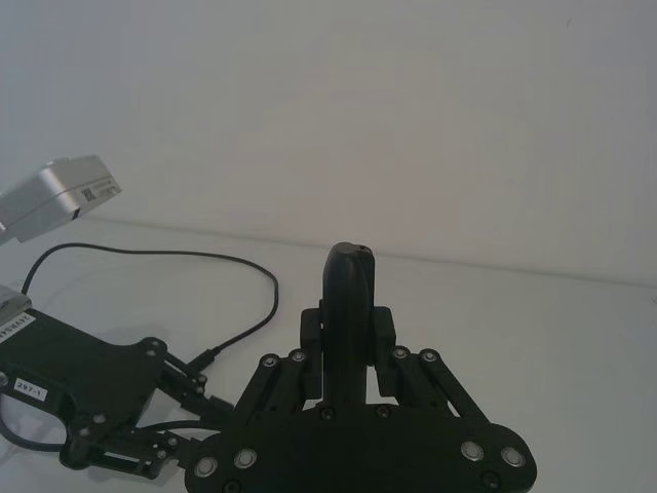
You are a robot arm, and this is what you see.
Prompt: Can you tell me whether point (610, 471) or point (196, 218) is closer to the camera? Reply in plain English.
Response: Point (610, 471), it seems.

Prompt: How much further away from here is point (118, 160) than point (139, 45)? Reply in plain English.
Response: I'd say 9.1 cm.

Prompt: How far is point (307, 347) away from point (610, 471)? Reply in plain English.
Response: My estimate is 24.7 cm.

